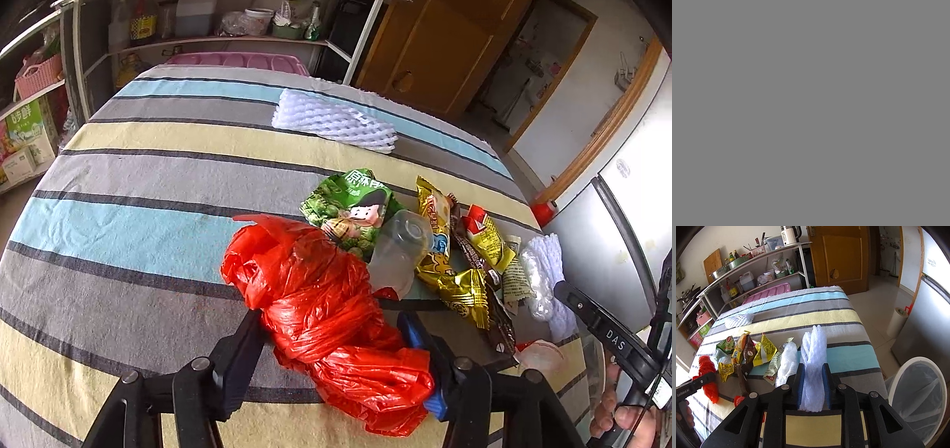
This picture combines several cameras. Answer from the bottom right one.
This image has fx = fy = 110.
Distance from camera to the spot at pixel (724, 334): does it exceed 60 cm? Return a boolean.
false
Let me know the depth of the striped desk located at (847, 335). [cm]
Somewhere near 18.0 cm.
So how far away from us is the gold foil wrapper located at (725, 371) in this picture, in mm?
Maybe 135 mm.
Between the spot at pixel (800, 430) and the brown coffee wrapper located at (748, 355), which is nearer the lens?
Looks like the spot at pixel (800, 430).
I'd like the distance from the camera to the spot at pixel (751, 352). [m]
Roughly 0.173 m.
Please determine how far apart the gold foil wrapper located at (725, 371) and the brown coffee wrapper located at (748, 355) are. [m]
0.057 m
